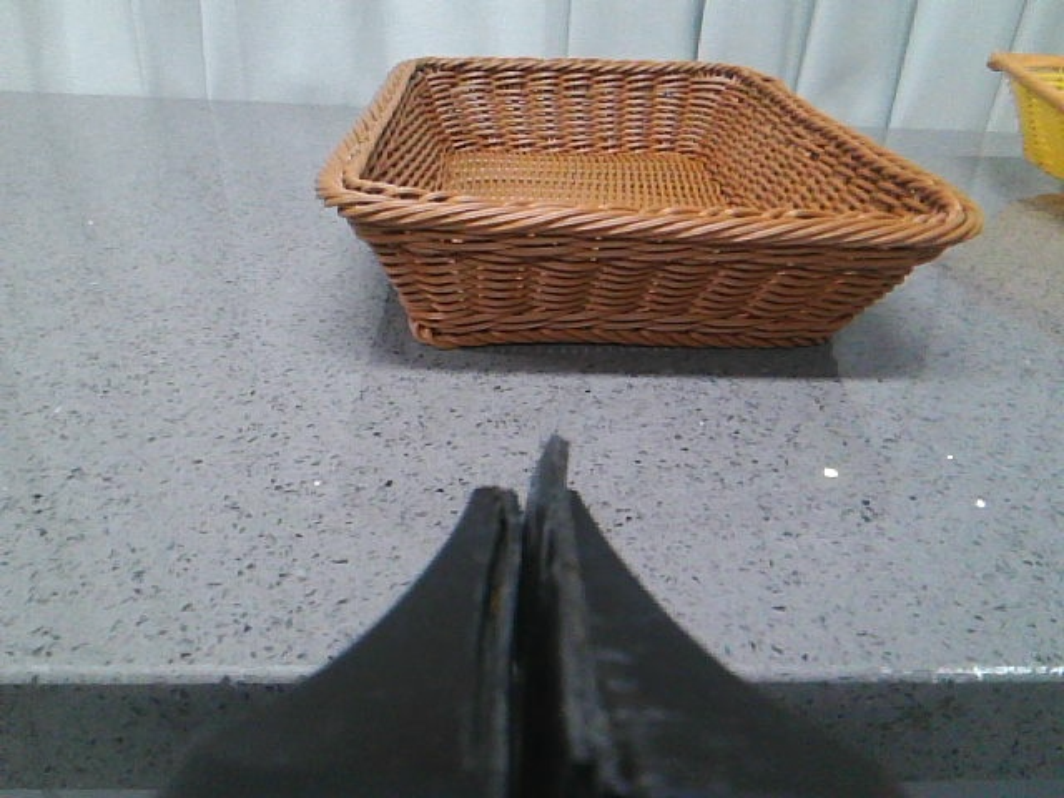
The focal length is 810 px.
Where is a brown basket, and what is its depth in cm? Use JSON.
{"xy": [650, 218], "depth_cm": 27.2}
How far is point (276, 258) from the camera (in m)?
0.40
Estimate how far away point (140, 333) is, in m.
0.33
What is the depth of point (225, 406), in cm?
27.9
